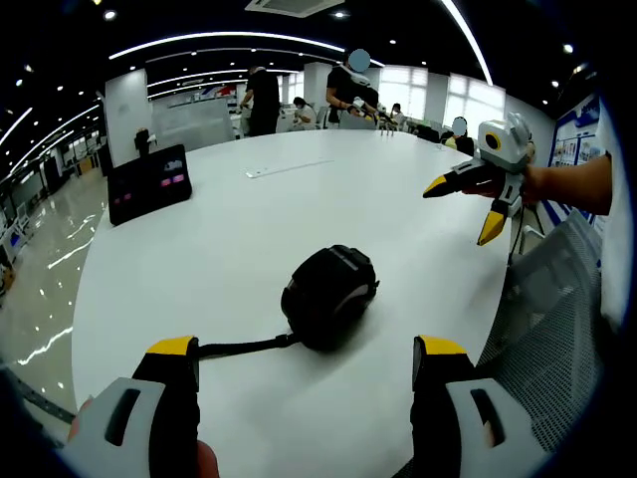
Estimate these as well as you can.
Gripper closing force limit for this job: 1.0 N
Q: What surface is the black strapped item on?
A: A large white table
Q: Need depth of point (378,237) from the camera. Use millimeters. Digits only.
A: 337
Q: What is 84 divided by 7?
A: 84 divided by 7 is 12.
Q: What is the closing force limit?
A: 1.0 N
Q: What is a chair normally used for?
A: Sitting on
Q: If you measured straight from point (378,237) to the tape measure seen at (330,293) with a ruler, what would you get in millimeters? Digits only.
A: 215
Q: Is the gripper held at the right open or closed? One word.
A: Open
